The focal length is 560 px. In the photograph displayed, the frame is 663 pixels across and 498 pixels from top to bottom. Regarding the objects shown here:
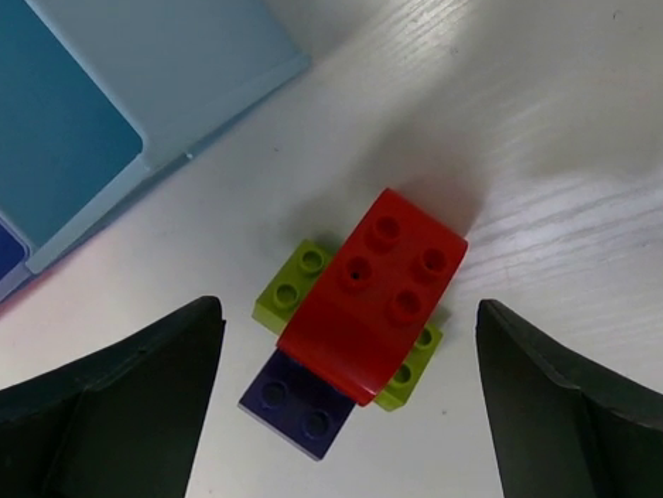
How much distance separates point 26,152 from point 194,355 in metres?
0.093

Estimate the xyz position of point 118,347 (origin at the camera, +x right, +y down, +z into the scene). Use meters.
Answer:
(-0.041, 0.019, 0.109)

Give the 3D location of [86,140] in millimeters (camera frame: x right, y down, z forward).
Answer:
(-81, -36, 188)

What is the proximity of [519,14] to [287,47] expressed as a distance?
6.8cm

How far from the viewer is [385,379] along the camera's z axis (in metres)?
0.150

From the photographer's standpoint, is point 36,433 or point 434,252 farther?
point 434,252

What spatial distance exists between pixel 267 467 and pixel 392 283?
22.4 cm

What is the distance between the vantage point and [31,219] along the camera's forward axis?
16.9 centimetres

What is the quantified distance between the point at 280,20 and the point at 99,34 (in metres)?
0.064

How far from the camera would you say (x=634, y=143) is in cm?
14.2

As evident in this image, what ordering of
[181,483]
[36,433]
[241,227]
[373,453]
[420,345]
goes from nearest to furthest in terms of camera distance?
[36,433] → [181,483] → [420,345] → [241,227] → [373,453]

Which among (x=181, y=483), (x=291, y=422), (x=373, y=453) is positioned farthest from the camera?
(x=373, y=453)

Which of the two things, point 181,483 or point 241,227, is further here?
point 241,227

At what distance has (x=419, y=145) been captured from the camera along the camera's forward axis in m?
0.172

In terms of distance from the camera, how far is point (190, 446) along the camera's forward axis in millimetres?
130

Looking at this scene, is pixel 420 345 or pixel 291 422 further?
pixel 420 345

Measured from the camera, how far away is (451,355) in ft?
0.710

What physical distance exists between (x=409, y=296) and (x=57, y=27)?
0.104m

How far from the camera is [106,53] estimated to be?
0.394ft

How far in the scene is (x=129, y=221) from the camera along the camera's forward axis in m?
0.261

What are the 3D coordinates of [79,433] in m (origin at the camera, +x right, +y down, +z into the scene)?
(-0.036, 0.026, 0.082)

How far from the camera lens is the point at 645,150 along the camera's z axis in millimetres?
142

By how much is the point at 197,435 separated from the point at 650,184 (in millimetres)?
135
